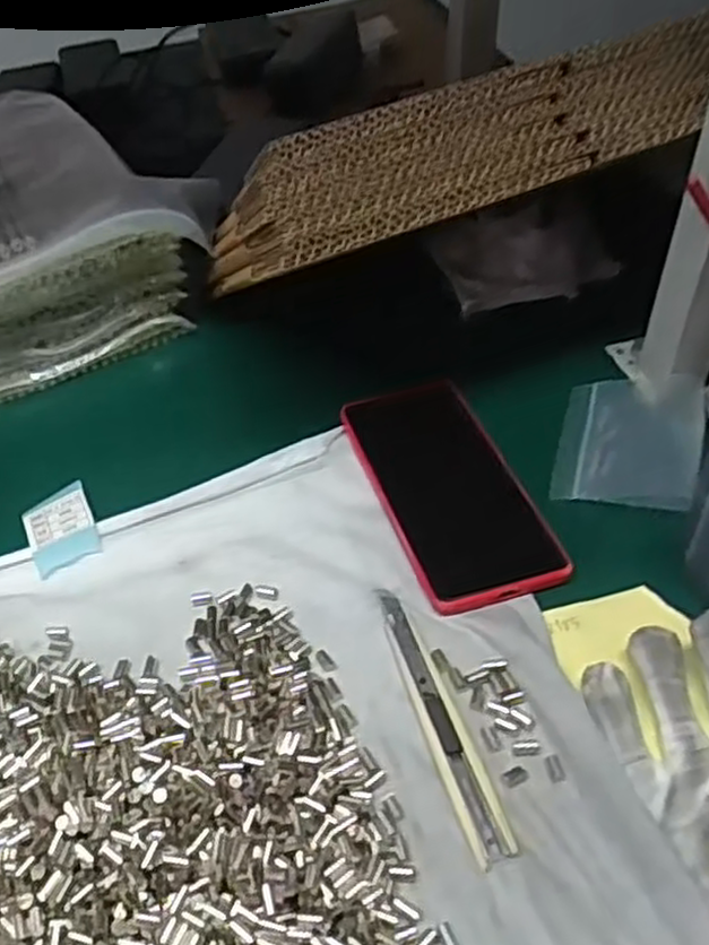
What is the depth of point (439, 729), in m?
0.392
